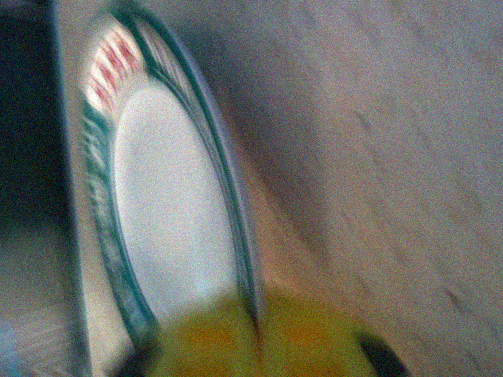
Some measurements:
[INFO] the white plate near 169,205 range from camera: 15 centimetres.
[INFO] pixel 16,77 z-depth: 39 centimetres.
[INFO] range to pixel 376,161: 7 centimetres.
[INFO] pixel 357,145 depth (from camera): 8 centimetres.
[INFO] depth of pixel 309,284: 9 centimetres.
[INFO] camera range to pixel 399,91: 7 centimetres.
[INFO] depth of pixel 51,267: 45 centimetres.
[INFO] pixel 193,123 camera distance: 12 centimetres.
